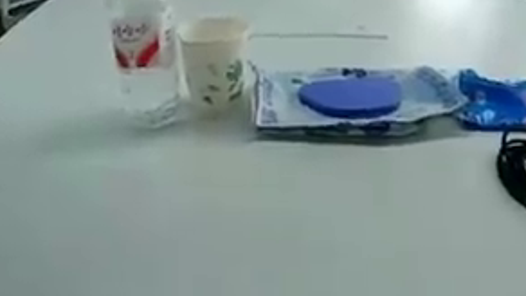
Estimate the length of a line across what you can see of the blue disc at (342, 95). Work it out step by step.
Actual size ~ 10.4 cm
Opposite edges: (299, 95), (400, 95)
Size in the image = 400 - 299 = 101 px
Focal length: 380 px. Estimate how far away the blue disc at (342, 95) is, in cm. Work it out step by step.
Depth = focal length * actual size / size in the image = 380 * 10.4 / 101 = 39.1 cm
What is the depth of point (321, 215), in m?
0.27
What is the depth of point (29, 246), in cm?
21.4
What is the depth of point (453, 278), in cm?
23.7
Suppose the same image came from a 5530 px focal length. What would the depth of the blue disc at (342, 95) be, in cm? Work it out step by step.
Depth = focal length * actual size / size in the image = 5530 * 10.4 / 101 = 569.4 cm
